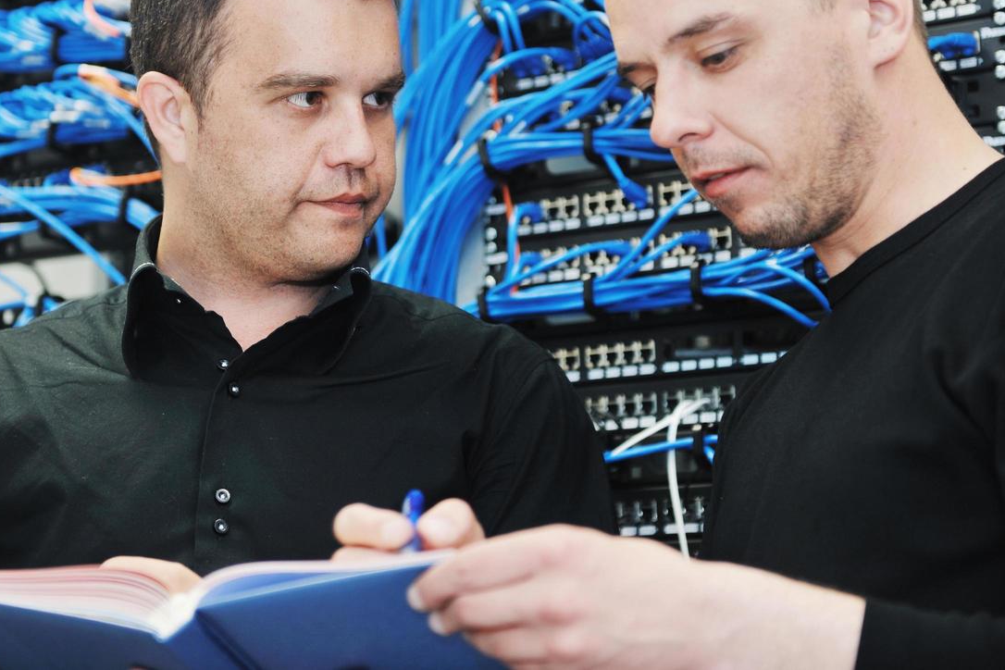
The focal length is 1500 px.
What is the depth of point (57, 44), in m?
2.14
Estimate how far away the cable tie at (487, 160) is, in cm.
184.2
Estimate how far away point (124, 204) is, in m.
2.03
